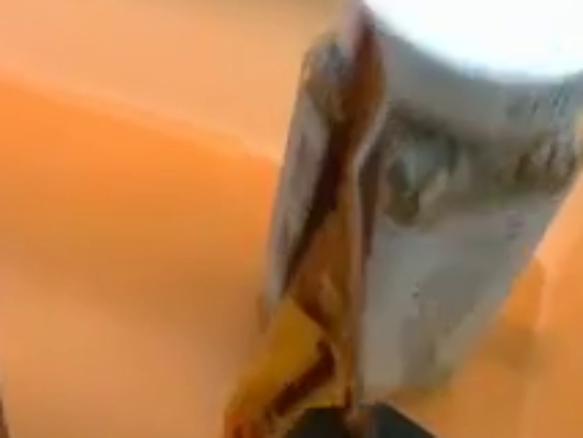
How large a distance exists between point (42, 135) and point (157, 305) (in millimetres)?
67

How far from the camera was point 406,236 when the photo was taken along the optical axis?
0.16 meters

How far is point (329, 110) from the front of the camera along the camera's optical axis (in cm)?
16.2

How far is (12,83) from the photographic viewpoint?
27.2cm

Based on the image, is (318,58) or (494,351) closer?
(318,58)

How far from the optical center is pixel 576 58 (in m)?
0.14

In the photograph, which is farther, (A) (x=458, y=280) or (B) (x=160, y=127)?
(B) (x=160, y=127)

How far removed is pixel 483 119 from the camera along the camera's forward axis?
0.14 metres

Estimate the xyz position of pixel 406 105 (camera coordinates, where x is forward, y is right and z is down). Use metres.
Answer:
(0.144, 0.018, -0.018)

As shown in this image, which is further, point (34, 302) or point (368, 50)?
point (34, 302)

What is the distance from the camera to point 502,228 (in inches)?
6.37

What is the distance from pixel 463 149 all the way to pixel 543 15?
2.4 cm

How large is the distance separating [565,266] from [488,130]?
11.8cm

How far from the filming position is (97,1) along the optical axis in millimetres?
258

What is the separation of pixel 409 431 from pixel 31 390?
0.13 metres

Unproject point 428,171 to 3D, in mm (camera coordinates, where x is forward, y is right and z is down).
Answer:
(150, 23, -8)

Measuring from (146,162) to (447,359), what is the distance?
0.350 ft

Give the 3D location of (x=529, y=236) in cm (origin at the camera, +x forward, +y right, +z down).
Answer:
(17.0, 4.5, 0.4)

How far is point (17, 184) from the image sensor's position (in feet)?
0.81

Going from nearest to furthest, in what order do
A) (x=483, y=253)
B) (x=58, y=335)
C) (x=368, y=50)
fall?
(x=368, y=50) → (x=483, y=253) → (x=58, y=335)

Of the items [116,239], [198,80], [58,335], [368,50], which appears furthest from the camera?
[198,80]

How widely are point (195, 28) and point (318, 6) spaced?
3.7 cm

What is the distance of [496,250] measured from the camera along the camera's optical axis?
0.550 feet
